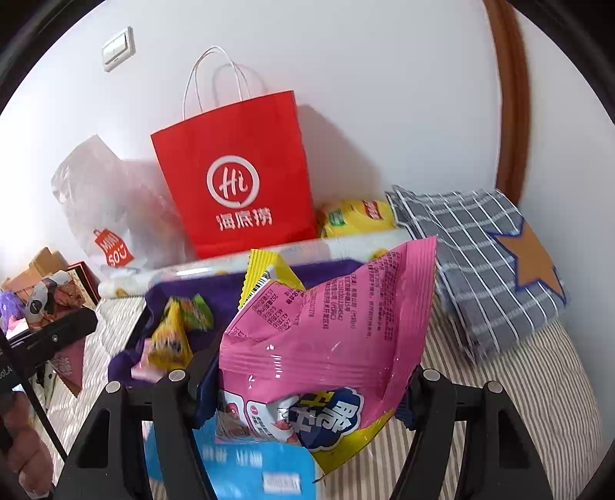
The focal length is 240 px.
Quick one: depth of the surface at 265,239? 15.0 inches.
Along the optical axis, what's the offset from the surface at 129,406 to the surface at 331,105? 11.2 inches.
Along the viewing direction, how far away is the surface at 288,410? 2.5 inches.
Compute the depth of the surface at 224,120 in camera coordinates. 10.3 inches.
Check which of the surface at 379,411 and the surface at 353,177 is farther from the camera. The surface at 353,177.
